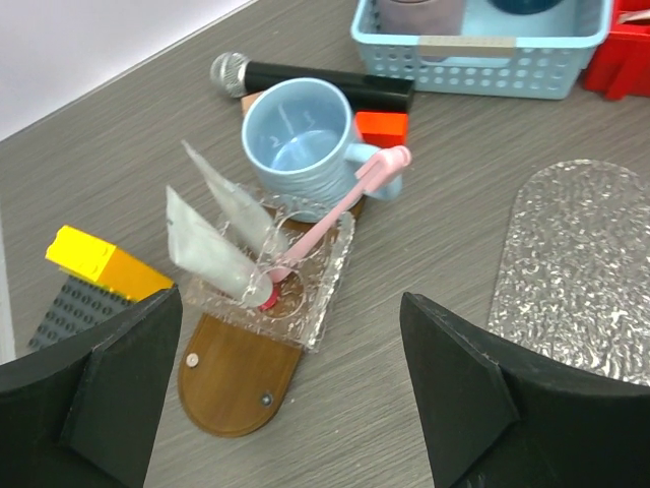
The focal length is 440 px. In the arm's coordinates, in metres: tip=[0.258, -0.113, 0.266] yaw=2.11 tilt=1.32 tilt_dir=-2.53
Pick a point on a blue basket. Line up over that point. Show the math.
Blue basket: pixel (489, 61)
Where the gripper would land: (368, 389)
Gap right in the picture ≈ 0.136 m
Gap up in the picture ≈ 0.270 m
Picture right, in the arm's axes = (cos(yaw), sin(yaw)) = (cos(2.11), sin(2.11)) = (-0.513, 0.858)
Picture up, in the arm's axes = (-sin(yaw), cos(yaw)) = (-0.858, -0.513)
Move = gap right * picture right + gap up * picture up = 0.136 * (-0.513, 0.858) + 0.270 * (-0.858, -0.513) = (-0.301, -0.022) m
New position = tip + move = (0.258, -0.113) + (-0.301, -0.022) = (-0.043, -0.135) m
Length of the move = sqrt((-0.301)^2 + (-0.022)^2) = 0.302 m
Lined up to begin with (within 0.02 m)? 0.302 >= 0.02, so no
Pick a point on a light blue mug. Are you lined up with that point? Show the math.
Light blue mug: pixel (307, 153)
Where the gripper would land: (368, 389)
Gap right in the picture ≈ -0.040 m
Gap up in the picture ≈ 0.219 m
Picture right, in the arm's axes = (cos(yaw), sin(yaw)) = (cos(2.11), sin(2.11)) = (-0.513, 0.858)
Picture up, in the arm's axes = (-sin(yaw), cos(yaw)) = (-0.858, -0.513)
Move = gap right * picture right + gap up * picture up = -0.040 * (-0.513, 0.858) + 0.219 * (-0.858, -0.513) = (-0.167, -0.147) m
New position = tip + move = (0.258, -0.113) + (-0.167, -0.147) = (0.091, -0.260) m
Length of the move = sqrt((-0.167)^2 + (-0.147)^2) = 0.222 m
Lined up (within 0.02 m)? 0.222 >= 0.02, so no
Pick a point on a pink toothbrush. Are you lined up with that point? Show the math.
Pink toothbrush: pixel (387, 163)
Where the gripper would land: (368, 389)
Gap right in the picture ≈ 0.037 m
Gap up in the picture ≈ 0.095 m
Picture right, in the arm's axes = (cos(yaw), sin(yaw)) = (cos(2.11), sin(2.11)) = (-0.513, 0.858)
Picture up, in the arm's axes = (-sin(yaw), cos(yaw)) = (-0.858, -0.513)
Move = gap right * picture right + gap up * picture up = 0.037 * (-0.513, 0.858) + 0.095 * (-0.858, -0.513) = (-0.100, -0.017) m
New position = tip + move = (0.258, -0.113) + (-0.100, -0.017) = (0.158, -0.130) m
Length of the move = sqrt((-0.100)^2 + (-0.017)^2) = 0.101 m
Lined up (within 0.02 m)? 0.101 >= 0.02, so no
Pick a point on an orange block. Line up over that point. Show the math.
Orange block: pixel (381, 126)
Where the gripper would land: (368, 389)
Gap right in the picture ≈ 0.034 m
Gap up in the picture ≈ 0.242 m
Picture right, in the arm's axes = (cos(yaw), sin(yaw)) = (cos(2.11), sin(2.11)) = (-0.513, 0.858)
Picture up, in the arm's axes = (-sin(yaw), cos(yaw)) = (-0.858, -0.513)
Move = gap right * picture right + gap up * picture up = 0.034 * (-0.513, 0.858) + 0.242 * (-0.858, -0.513) = (-0.225, -0.095) m
New position = tip + move = (0.258, -0.113) + (-0.225, -0.095) = (0.033, -0.208) m
Length of the move = sqrt((-0.225)^2 + (-0.095)^2) = 0.244 m
Lined up to begin with (within 0.02 m)? 0.244 >= 0.02, so no
